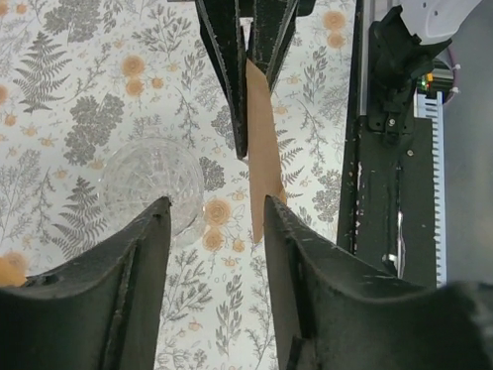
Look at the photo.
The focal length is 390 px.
Fingertips to the paper seen at (264, 159), what's the distance?
[1] 3.7cm
[2] 9.3cm
[3] 5.9cm
[4] 2.4cm
1

